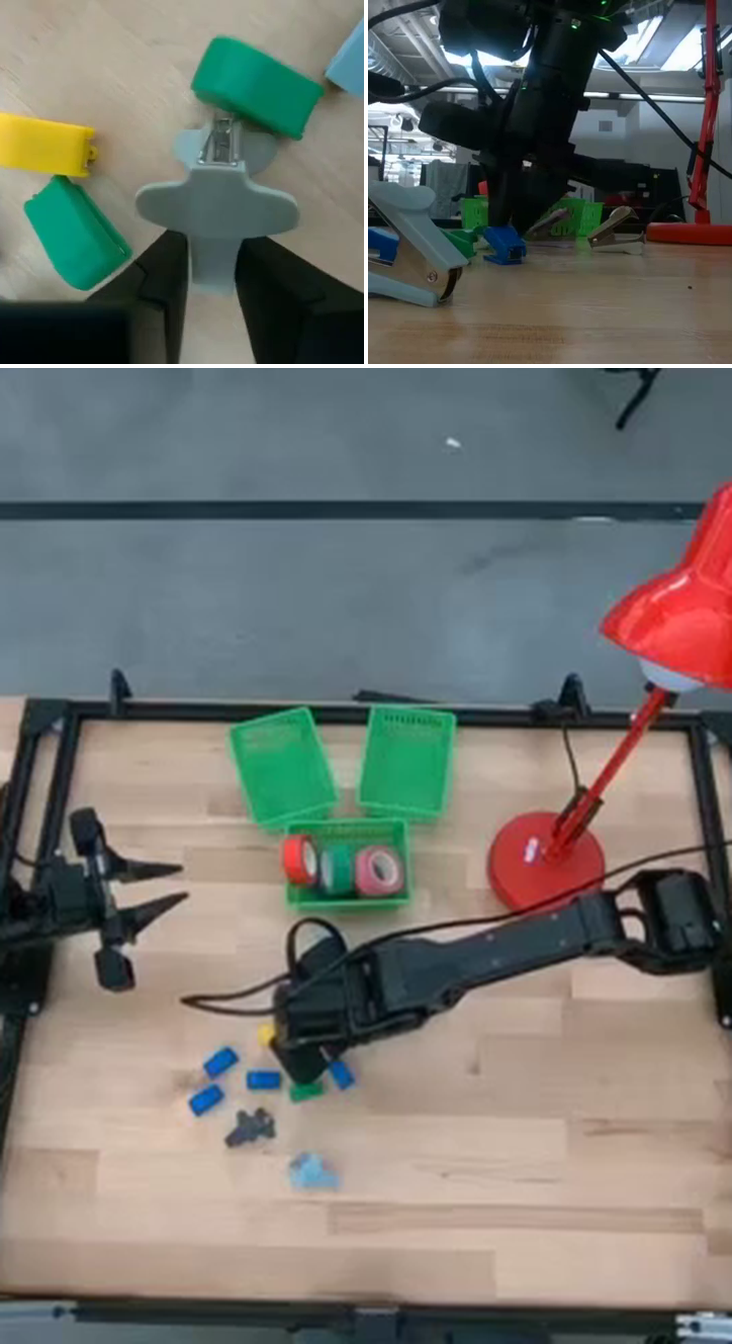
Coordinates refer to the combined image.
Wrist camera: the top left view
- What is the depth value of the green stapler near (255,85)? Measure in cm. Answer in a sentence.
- From where the picture was taken, the green stapler near (255,85) is about 9.6 centimetres away.
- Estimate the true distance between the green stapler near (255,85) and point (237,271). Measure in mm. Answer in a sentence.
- Going straight from the green stapler near (255,85) to point (237,271) covers 55 millimetres.
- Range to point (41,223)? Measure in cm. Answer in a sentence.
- Point (41,223) appears at a camera distance of 10.9 centimetres.
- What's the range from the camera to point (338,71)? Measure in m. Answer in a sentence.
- Point (338,71) appears at a camera distance of 0.092 metres.
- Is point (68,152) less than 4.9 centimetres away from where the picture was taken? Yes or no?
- no
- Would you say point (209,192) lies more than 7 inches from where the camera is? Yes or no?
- no
